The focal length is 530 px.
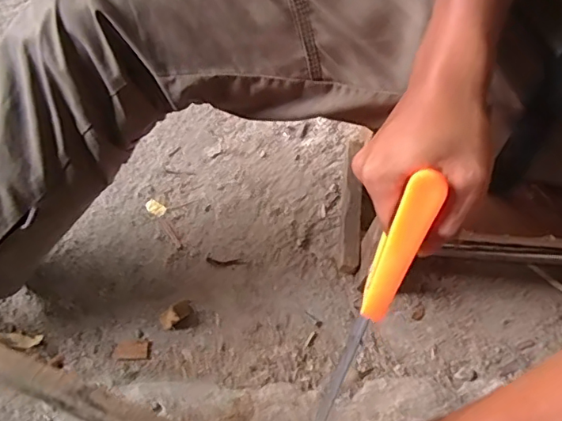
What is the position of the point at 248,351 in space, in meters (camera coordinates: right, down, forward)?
(-0.038, 0.163, 0.606)

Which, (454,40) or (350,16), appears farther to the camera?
(350,16)

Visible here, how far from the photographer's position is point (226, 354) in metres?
0.603

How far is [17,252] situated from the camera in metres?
0.512

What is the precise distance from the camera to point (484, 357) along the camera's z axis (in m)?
0.611

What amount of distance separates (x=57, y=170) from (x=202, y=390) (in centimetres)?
28.0

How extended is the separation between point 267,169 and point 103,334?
0.947 ft

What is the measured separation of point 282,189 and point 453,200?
39.7 cm

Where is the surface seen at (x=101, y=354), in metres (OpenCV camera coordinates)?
(-0.205, 0.164, 0.600)

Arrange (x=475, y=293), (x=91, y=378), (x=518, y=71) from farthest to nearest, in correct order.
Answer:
(x=475, y=293) > (x=91, y=378) > (x=518, y=71)

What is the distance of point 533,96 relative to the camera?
0.378 meters

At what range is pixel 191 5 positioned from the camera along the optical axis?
0.387m

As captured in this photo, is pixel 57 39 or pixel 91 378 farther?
pixel 91 378

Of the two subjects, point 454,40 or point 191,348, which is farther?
point 191,348

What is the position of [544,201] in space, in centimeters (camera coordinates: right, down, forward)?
(22.8, -0.8, 45.6)

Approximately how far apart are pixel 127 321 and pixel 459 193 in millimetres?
440

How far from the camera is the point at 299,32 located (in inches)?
15.44

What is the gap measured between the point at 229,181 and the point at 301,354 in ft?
0.785

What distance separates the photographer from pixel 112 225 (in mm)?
660

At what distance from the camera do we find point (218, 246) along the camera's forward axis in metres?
0.654

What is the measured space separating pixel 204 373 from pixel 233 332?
0.055m

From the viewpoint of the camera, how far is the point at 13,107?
0.442 metres

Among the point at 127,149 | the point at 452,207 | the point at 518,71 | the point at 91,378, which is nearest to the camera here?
the point at 452,207
